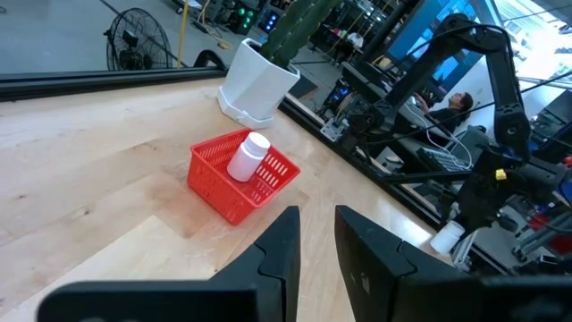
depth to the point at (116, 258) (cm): 26
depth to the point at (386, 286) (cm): 6
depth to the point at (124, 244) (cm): 28
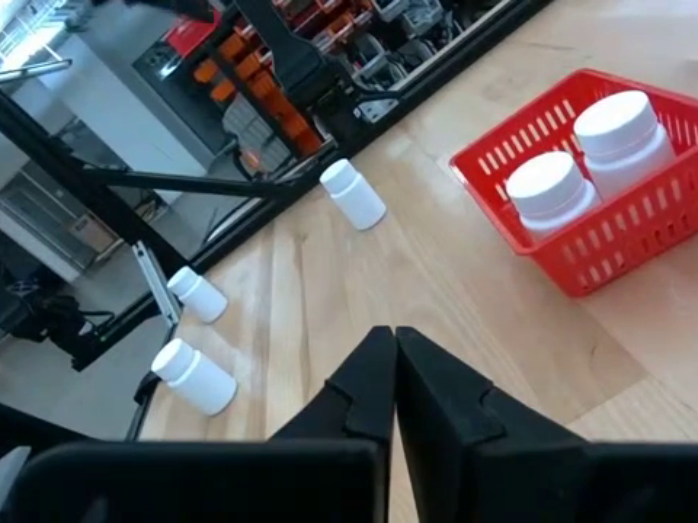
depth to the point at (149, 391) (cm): 57
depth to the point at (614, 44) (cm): 46
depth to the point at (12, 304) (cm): 76
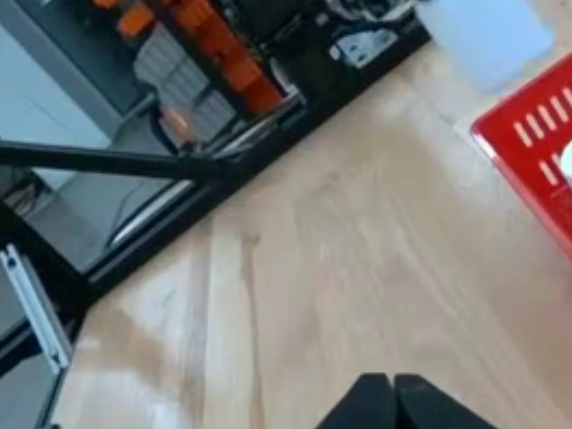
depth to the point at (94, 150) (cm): 75
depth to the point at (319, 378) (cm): 39
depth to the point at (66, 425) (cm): 58
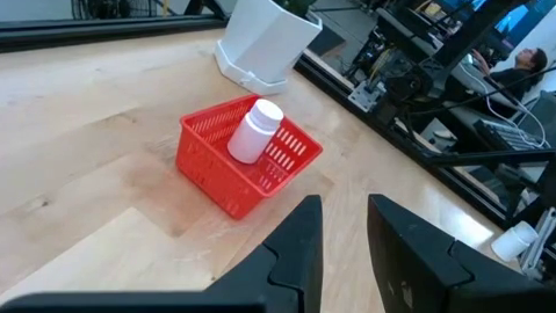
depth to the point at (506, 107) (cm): 129
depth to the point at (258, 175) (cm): 45
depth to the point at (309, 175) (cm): 51
